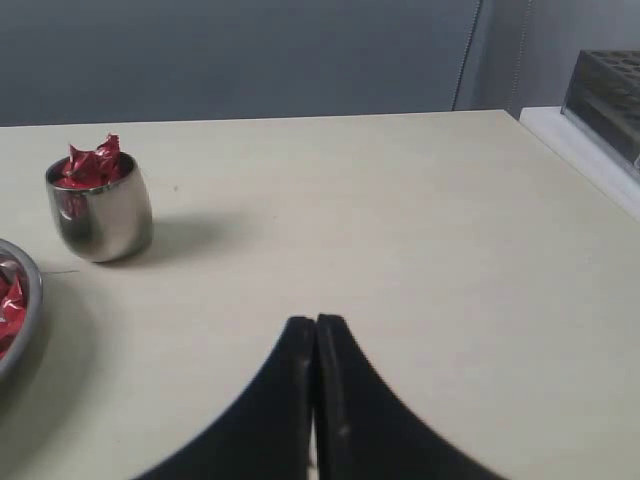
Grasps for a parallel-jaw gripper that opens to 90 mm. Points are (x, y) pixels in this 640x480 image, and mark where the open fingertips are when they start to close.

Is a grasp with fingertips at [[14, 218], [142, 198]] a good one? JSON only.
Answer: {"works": false, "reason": "slips"}

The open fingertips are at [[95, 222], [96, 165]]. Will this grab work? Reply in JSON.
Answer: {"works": true}

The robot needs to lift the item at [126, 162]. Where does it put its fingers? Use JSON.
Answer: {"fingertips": [[35, 194], [154, 180]]}

